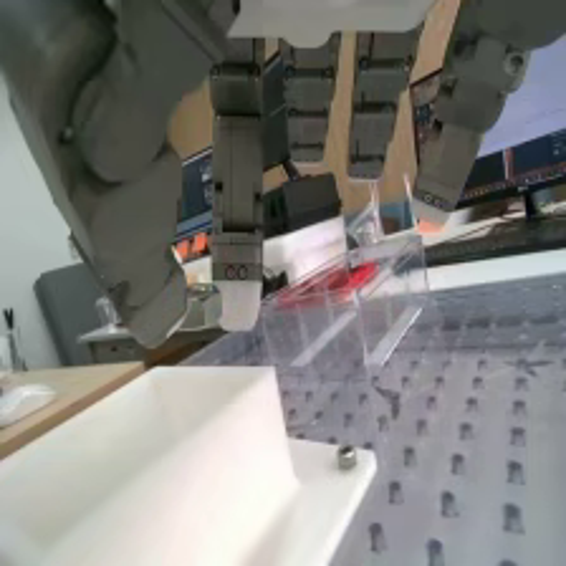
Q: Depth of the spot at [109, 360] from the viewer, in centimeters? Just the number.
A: 158.7
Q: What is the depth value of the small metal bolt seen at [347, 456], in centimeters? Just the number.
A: 17.9
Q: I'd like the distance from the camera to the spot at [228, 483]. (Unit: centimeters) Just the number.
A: 13.9
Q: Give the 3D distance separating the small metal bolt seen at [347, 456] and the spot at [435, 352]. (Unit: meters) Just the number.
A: 0.146
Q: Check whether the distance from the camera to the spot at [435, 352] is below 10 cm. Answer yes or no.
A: no
